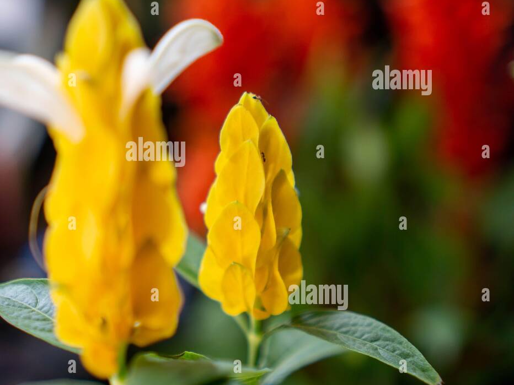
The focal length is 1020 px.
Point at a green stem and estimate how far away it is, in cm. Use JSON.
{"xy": [253, 341], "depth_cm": 31.2}
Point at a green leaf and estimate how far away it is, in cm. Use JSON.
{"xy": [367, 340], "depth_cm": 29.1}
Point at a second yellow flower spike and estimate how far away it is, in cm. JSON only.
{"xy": [252, 217], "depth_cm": 28.3}
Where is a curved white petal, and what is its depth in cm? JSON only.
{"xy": [14, 86], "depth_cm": 27.2}
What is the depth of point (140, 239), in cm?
27.4
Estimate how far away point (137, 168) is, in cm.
27.1
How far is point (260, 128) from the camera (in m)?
0.289
